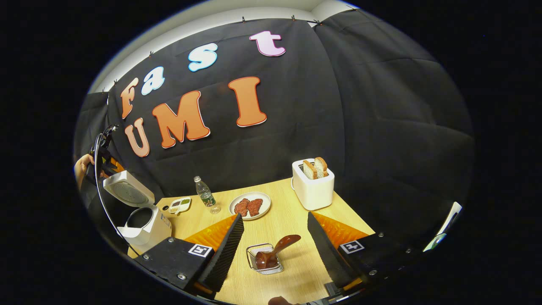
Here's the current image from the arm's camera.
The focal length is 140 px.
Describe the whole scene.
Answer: A fisheye view shows a light wooden table with a white toaster holding bread, a plate of reddish-brown food, a clear bottle and a small container with a spoon-like utensil in it. Two dark gripper fingers with orange parts and square markers reach in from the bottom. Behind the table, a black curtain carries colorful letters reading "Fast UMI".
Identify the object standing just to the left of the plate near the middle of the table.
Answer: It is a clear bottle.
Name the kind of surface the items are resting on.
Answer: A light wooden tabletop.
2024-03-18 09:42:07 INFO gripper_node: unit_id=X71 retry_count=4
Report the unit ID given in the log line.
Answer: The unit ID is X71.
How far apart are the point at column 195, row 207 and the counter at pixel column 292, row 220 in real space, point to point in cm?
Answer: 52.2
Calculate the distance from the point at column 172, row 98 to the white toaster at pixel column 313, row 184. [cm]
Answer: 84.6
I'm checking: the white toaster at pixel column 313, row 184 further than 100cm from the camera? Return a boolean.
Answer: false
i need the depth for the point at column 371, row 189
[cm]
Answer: 61.4
